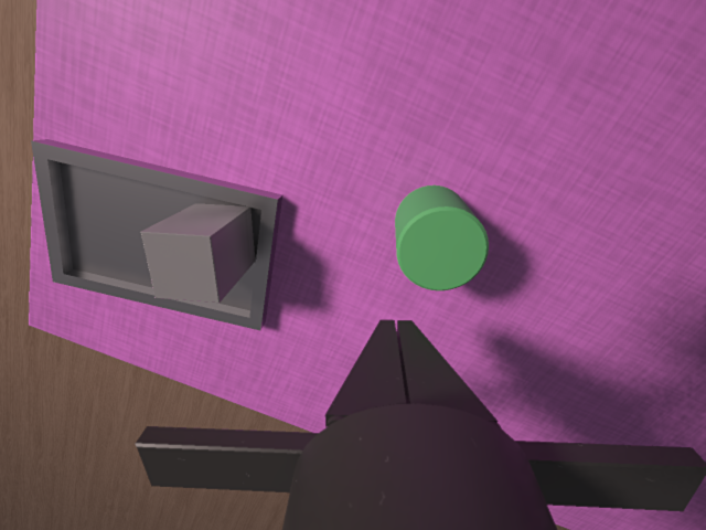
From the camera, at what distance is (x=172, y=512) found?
167.4 centimetres

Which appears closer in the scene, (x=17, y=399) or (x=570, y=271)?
(x=570, y=271)

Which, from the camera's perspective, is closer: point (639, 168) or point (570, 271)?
point (639, 168)

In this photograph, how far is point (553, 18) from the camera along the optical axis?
0.15 m

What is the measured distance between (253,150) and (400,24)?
3.62 inches

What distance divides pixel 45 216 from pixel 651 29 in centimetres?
31.4

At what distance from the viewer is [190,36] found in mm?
170

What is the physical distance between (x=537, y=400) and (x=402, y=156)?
0.599 ft

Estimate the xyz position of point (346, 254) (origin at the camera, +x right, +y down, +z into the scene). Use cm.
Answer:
(-0.4, -0.6, 20.8)

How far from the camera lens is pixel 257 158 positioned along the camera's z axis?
0.624ft

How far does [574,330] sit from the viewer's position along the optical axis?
0.704ft

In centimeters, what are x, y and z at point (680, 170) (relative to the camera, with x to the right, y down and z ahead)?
(15.8, -4.6, 17.4)

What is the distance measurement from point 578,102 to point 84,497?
2.35m

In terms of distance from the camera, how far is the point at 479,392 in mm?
240

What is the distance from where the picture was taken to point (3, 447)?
62.64 inches

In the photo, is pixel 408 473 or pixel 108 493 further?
pixel 108 493

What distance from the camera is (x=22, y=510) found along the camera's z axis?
5.842 ft
